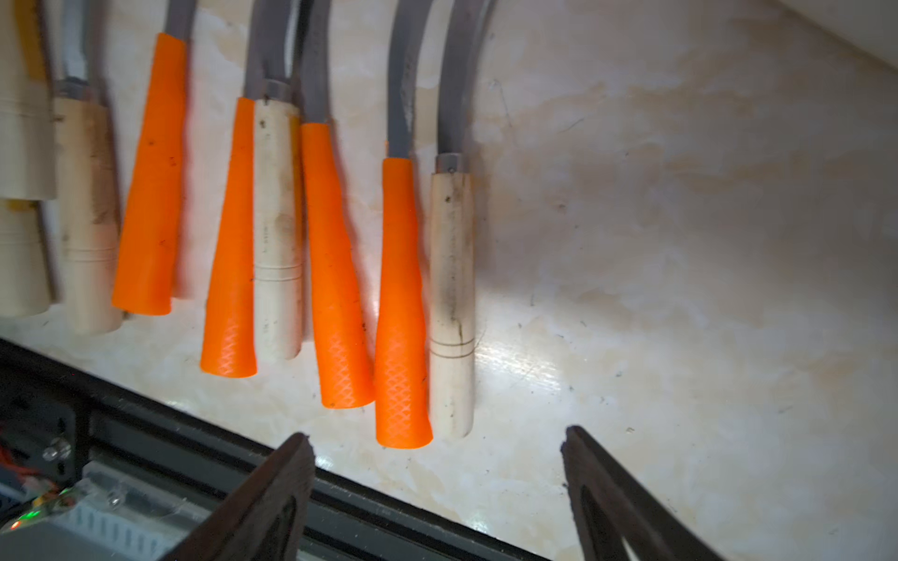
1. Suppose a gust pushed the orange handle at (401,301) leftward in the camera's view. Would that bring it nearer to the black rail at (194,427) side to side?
yes
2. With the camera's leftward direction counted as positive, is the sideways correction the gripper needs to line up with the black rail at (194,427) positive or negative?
positive
